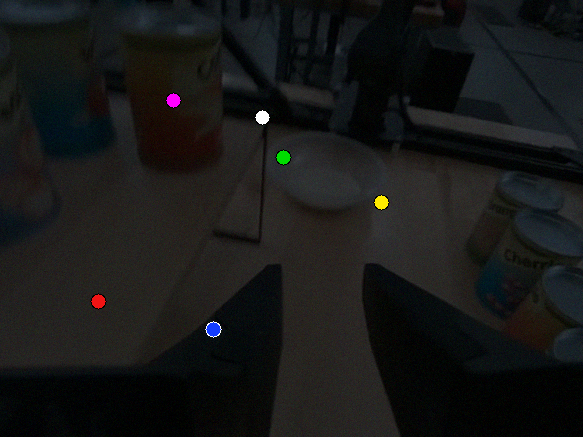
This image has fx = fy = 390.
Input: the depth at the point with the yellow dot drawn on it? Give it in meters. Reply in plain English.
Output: Roughly 0.543 meters.
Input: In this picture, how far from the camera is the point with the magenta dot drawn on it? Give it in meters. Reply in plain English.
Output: Maybe 0.254 meters.
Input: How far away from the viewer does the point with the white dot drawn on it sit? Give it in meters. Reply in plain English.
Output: That's 0.697 meters.
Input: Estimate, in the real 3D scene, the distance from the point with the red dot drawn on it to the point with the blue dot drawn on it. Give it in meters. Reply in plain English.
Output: Straight line: 0.152 meters.
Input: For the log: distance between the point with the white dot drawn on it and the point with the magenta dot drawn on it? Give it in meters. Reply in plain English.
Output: Straight line: 0.456 meters.
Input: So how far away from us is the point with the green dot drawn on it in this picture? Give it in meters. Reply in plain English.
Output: That's 0.542 meters.
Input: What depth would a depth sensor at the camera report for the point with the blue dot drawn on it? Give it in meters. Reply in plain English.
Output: About 0.068 meters.
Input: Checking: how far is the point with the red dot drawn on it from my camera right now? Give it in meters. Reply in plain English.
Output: I'd say 0.194 meters.
